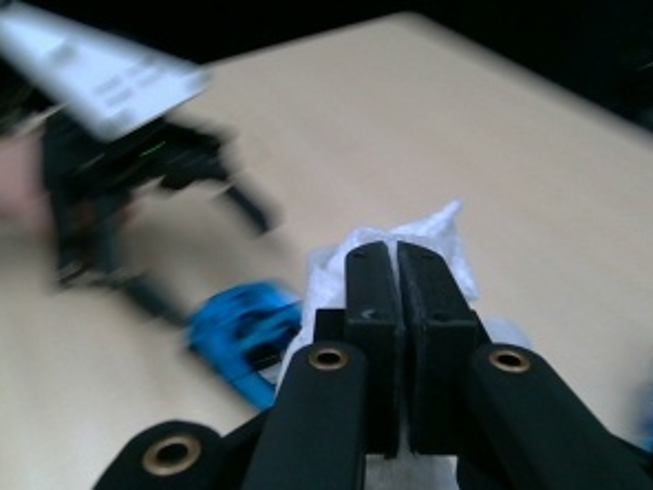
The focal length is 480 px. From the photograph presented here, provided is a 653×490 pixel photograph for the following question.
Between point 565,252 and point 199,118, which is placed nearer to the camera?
point 565,252

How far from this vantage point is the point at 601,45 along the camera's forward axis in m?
1.530

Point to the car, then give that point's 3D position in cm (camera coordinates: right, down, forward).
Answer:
[243,329], at (-4.8, 5.0, 28.2)

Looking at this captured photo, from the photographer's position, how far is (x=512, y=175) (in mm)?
422

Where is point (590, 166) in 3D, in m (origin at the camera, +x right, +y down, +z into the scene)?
(0.243, -0.072, 0.432)

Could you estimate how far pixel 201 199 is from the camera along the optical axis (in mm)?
396

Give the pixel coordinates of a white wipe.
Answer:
(426, 239)

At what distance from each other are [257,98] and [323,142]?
0.350 ft

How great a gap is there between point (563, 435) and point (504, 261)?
1.036ft

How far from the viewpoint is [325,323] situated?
85 mm

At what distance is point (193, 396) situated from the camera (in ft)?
0.912

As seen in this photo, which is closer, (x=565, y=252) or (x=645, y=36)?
(x=565, y=252)

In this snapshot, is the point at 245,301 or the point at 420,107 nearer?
the point at 245,301

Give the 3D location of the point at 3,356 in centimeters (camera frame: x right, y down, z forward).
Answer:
(-19.7, 6.8, 29.5)

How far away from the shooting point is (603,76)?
1.621 metres

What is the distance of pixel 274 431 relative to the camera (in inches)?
2.19

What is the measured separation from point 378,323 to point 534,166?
41.0 centimetres

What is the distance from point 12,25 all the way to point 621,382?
1.222ft

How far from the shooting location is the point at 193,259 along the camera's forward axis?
351 mm
